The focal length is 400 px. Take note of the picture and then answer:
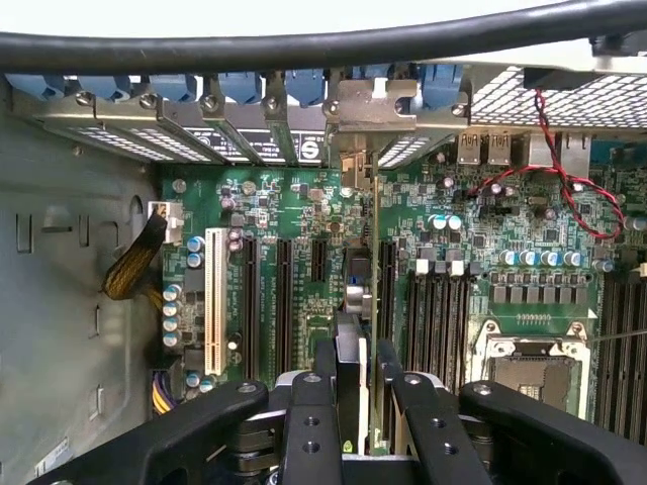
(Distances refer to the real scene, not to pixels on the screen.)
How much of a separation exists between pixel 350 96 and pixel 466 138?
0.126m

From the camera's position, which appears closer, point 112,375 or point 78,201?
point 78,201

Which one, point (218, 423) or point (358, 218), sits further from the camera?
point (358, 218)

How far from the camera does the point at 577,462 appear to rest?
7.9 centimetres

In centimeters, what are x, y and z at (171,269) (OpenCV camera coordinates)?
(-9.2, 1.3, 24.1)

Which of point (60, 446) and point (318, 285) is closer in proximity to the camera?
point (60, 446)

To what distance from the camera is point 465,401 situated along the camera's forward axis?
4.05 inches

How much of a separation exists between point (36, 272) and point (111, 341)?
0.224 feet

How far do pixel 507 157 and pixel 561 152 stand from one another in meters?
0.027

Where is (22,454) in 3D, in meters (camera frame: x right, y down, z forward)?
(-0.106, 0.073, 0.140)

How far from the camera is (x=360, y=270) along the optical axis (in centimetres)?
15.6

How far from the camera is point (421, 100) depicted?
0.129m

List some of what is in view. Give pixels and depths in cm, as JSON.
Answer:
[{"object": "gpu", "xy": [356, 298], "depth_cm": 15.6}, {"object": "empty CPU socket", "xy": [531, 365], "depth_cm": 24.8}]

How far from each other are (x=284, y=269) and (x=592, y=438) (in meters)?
0.175

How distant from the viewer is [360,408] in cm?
13.2

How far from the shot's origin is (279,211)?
24.2 cm

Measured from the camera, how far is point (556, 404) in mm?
251

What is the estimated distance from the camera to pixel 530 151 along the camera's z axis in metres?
0.214
